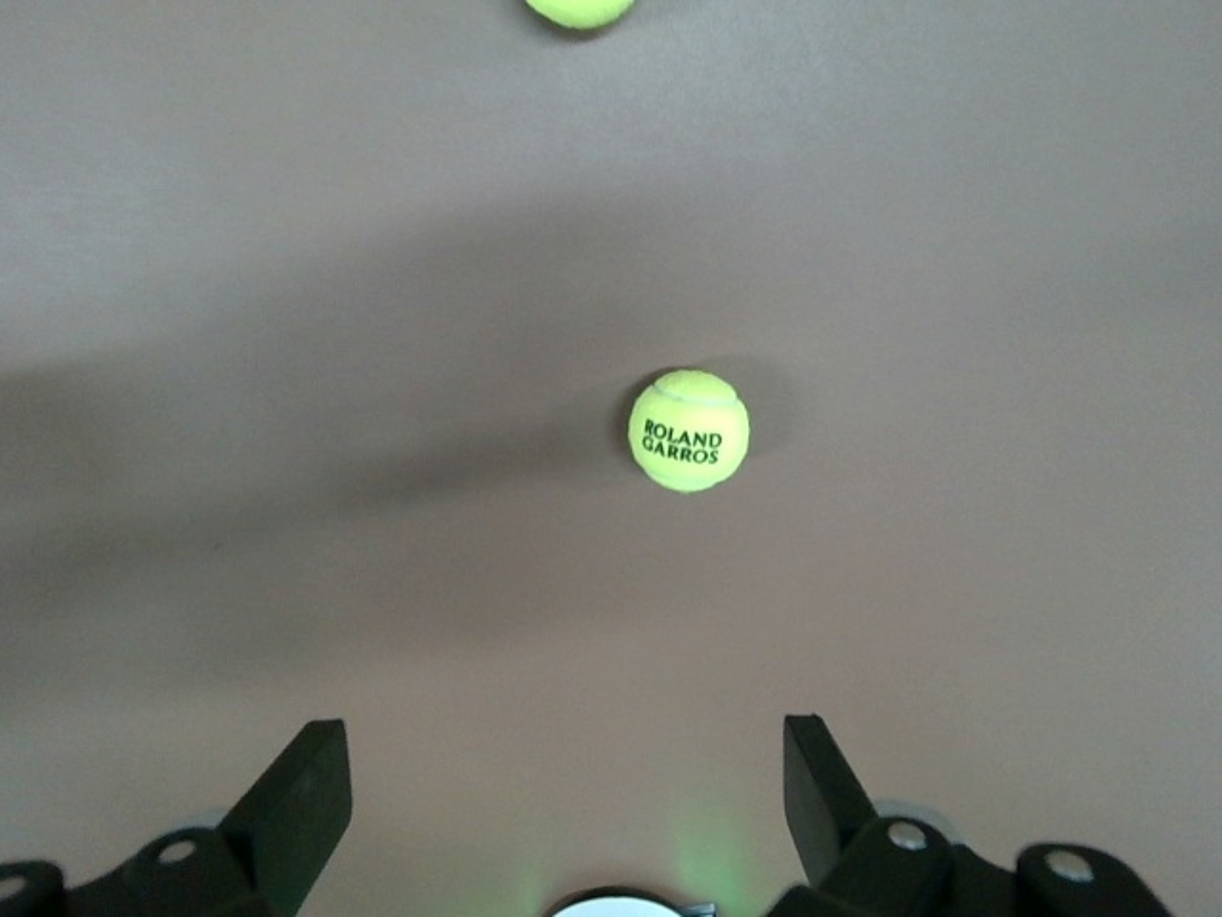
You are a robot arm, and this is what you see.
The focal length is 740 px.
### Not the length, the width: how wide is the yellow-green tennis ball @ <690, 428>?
6.5 cm, roughly.

